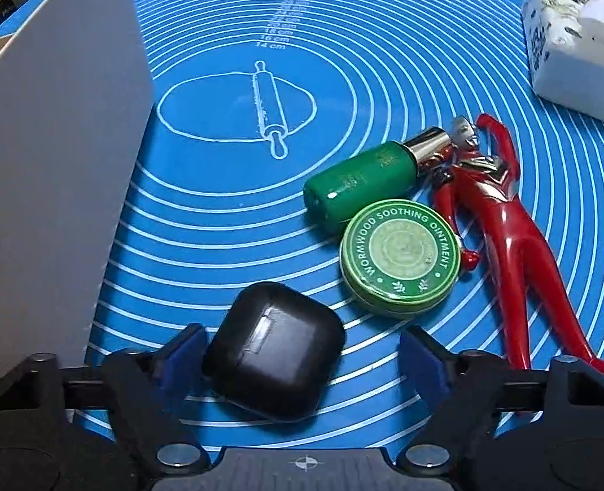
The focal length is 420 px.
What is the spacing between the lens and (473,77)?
25.1 centimetres

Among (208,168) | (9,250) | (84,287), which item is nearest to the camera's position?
(9,250)

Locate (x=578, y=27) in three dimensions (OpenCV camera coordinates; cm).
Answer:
(17.7, -13.8, 20.0)

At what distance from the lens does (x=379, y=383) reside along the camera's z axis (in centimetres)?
15.9

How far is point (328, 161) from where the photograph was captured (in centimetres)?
21.5

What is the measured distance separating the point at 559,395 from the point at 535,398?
0.045ft

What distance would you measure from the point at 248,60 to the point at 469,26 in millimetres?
179

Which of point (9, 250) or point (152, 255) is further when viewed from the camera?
point (152, 255)

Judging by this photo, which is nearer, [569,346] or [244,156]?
[569,346]

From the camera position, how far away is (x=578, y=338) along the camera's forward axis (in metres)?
0.150

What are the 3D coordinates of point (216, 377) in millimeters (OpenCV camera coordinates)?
(-30, 47, 142)

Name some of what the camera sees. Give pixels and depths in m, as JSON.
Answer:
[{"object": "green bottle", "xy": [366, 181], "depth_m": 0.180}, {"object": "round green ointment tin", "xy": [399, 259], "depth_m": 0.165}, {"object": "rounded earbud case", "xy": [274, 351], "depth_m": 0.143}, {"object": "blue bench mat", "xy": [366, 26], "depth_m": 0.283}, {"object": "tissue box", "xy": [591, 65], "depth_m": 0.199}]

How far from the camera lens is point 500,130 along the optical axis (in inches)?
8.16

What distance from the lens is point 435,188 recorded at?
0.193 m

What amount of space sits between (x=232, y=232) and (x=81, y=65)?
0.102m

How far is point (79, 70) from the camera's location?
5.19 inches

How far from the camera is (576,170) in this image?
0.210 meters
